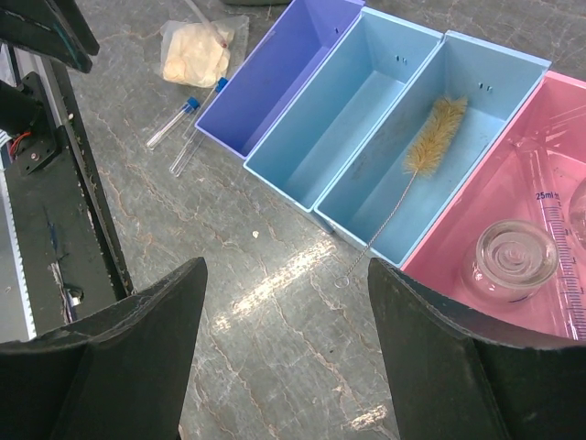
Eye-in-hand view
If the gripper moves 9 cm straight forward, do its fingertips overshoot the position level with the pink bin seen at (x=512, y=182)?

no

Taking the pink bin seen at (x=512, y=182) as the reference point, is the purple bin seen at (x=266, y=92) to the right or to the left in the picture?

left

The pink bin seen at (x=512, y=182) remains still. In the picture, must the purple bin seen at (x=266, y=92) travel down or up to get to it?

down

